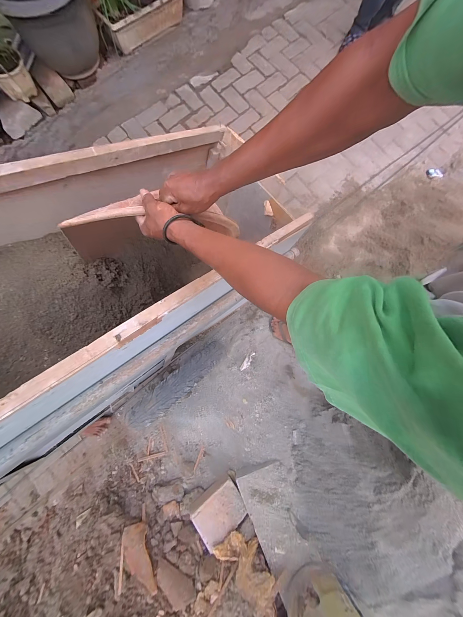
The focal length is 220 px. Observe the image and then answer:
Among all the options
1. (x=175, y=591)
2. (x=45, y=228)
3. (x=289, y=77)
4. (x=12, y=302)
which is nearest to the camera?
(x=12, y=302)

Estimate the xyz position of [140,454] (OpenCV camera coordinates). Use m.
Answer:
(-0.445, 0.713, 1.073)

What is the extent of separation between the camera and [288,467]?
874mm

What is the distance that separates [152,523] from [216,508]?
0.897 ft

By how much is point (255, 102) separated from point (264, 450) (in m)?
1.93

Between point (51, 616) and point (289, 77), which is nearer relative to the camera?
point (51, 616)

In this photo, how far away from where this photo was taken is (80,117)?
4.001 feet

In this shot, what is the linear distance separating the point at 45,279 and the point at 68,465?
39.71 inches

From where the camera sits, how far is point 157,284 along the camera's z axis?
2.546 feet

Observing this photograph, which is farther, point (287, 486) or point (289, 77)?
point (289, 77)

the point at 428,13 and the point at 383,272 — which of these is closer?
the point at 428,13

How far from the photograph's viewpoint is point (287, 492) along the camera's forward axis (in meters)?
0.85

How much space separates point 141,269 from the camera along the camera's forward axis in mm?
738

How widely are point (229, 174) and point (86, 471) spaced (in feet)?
4.65

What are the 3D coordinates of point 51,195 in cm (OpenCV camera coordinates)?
(-50.0, -31.4, 61.1)

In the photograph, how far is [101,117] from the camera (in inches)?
50.03

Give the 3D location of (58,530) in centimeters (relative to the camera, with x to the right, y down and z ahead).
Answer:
(-76.0, 97.7, 96.8)

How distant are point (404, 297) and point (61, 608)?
151.2cm

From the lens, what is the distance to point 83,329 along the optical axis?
2.118 ft

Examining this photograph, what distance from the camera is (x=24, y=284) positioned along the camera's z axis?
59.3 centimetres

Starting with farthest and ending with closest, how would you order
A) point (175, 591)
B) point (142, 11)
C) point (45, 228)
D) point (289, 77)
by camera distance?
point (289, 77)
point (142, 11)
point (175, 591)
point (45, 228)

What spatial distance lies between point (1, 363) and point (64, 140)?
132.9 cm

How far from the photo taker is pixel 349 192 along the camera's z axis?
1.30 metres
